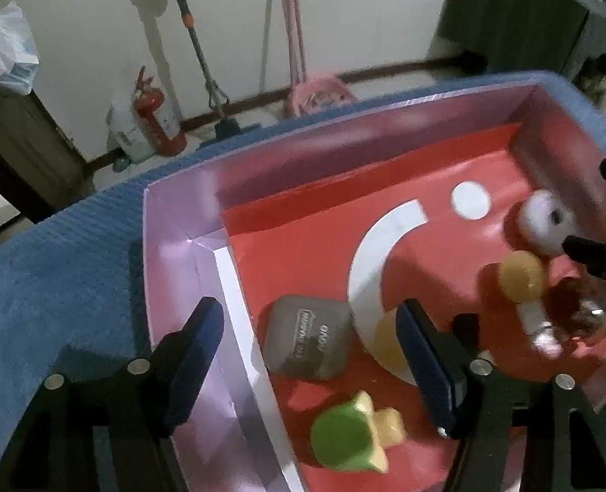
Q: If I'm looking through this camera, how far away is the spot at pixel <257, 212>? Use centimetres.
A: about 20.4 centimetres
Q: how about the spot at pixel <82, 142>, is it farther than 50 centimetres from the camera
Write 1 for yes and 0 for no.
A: 1
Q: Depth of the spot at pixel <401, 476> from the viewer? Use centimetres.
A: about 14.3 centimetres
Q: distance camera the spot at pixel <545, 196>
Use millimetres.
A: about 185 millimetres
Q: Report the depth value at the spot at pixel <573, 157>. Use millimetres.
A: about 178 millimetres
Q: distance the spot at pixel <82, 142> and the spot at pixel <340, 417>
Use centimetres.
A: about 148.5 centimetres
